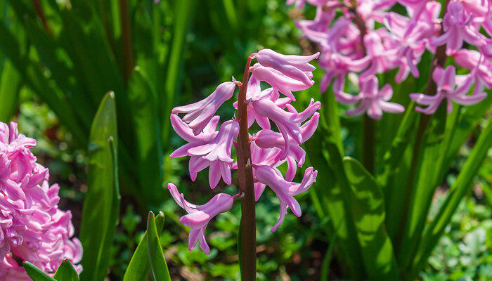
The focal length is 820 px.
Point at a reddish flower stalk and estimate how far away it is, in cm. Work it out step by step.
Position in the image: (247, 184)
Edge pixels: (249, 57), (249, 279)
Size in the image = 279 - 57 = 222 px
True size ≈ 11.2 cm
Depth = focal length * true size / size in the image = 820 * 11.2 / 222 = 41.4 cm
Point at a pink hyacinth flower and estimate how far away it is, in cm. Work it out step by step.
Position in the image: (448, 91)
Edge pixels: (412, 99), (486, 93)
Size in the image = sqrt((486 - 412)^2 + (99 - 93)^2) = 74 px
True size ≈ 4.3 cm
Depth = focal length * true size / size in the image = 820 * 4.3 / 74 = 47.6 cm
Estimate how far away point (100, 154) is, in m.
0.509
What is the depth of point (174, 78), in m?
0.676
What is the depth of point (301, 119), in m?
0.385
